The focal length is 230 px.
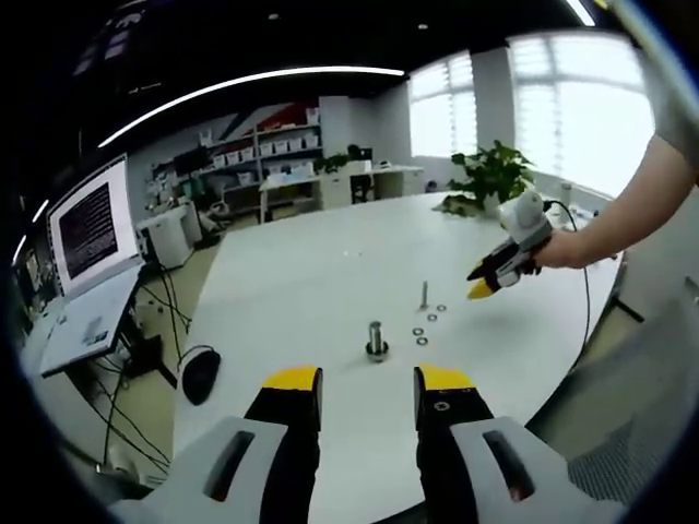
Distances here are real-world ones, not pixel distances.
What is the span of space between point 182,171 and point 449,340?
4221 millimetres

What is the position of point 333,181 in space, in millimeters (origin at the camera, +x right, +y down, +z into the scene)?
(-419, -1132, 2943)

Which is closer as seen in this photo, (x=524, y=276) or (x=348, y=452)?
(x=348, y=452)

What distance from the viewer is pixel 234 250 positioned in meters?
0.802

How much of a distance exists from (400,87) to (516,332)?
16.975 ft

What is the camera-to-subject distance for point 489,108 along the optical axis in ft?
6.920

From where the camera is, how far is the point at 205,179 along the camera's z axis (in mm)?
4119

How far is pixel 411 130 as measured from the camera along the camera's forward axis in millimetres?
3937

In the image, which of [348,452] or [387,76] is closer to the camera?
[348,452]

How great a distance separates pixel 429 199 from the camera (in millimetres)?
1283

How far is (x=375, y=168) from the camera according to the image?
3.248 meters

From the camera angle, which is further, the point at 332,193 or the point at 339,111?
the point at 339,111

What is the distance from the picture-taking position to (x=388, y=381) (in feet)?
0.997

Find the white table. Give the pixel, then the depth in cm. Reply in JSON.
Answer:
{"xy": [316, 273], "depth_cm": 59.9}

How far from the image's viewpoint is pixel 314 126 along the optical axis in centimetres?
460.2

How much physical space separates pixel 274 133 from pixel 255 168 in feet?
3.112

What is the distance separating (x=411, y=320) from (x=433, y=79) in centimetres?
428.8

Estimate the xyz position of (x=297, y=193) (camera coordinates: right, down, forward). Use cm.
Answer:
(-141.7, -152.3, 456.3)
